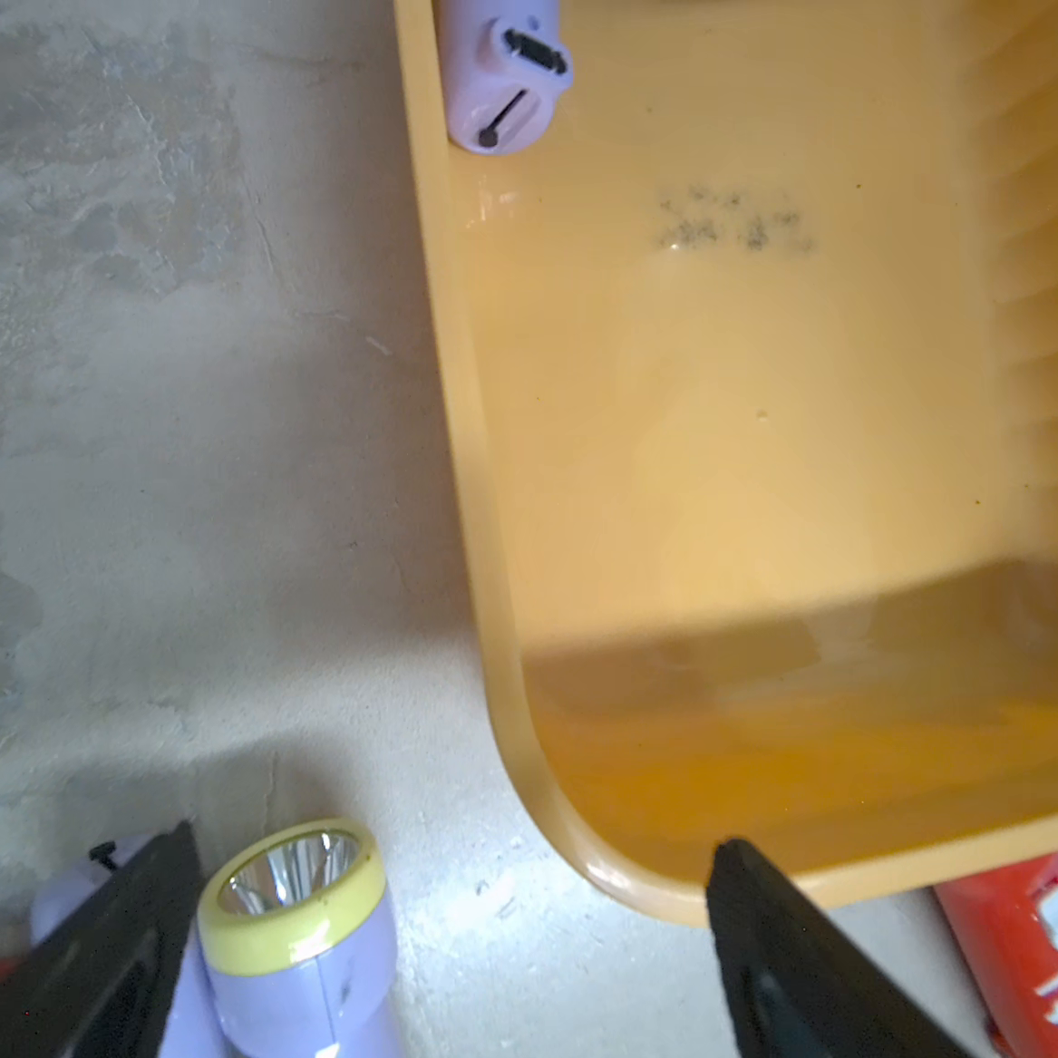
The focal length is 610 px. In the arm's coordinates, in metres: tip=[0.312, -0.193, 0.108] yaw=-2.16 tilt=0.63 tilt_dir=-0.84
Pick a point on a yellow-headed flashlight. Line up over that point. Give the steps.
Yellow-headed flashlight: at (300, 942)
Spot straight below the gripper: (410, 753)
Offset right in the picture ≈ -0.027 m
Offset up in the picture ≈ -0.028 m
Picture right, in the arm's axes = (cos(yaw), sin(yaw)) = (cos(-2.16), sin(-2.16)) = (-0.556, -0.831)
Picture up, in the arm's axes = (-sin(yaw), cos(yaw)) = (0.831, -0.556)
Move = offset right × picture right + offset up × picture up = -0.027 × (-0.556, -0.831) + (-0.028) × (0.831, -0.556) = (-0.008, 0.038) m
New position = tip + move = (0.312, -0.193) + (-0.008, 0.038) = (0.304, -0.155) m
Length of the move = √((-0.008)² + 0.038²) = 0.039 m
Lined up already (within 0.02 m)? 0.039 ≥ 0.02, so no
